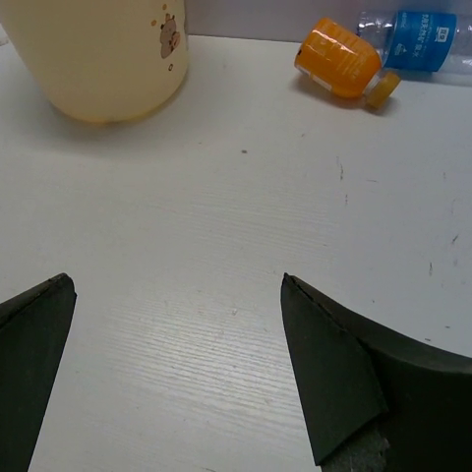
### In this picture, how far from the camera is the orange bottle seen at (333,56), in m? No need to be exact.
The range from the camera to the orange bottle seen at (333,56) is 0.44 m.

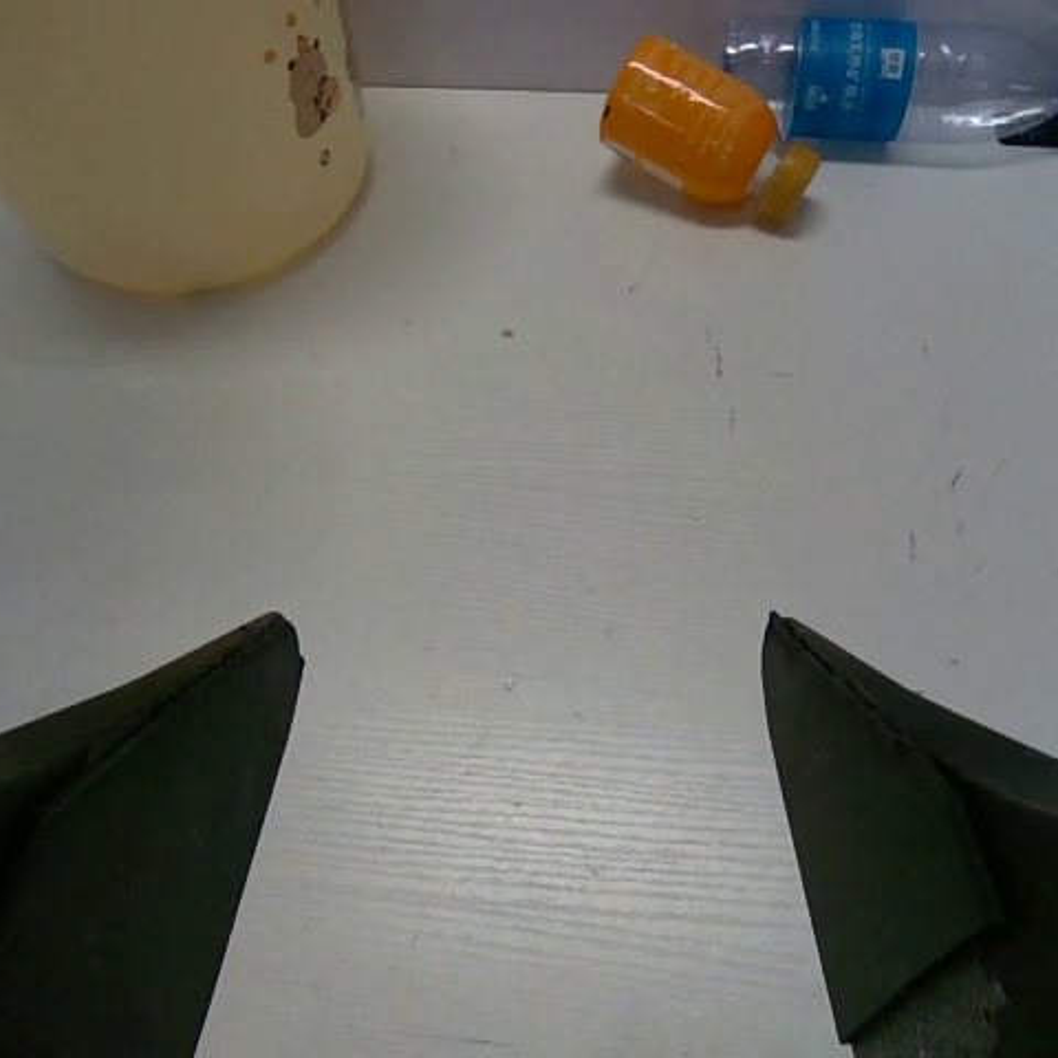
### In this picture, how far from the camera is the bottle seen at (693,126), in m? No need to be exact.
The range from the camera to the bottle seen at (693,126) is 0.46 m.

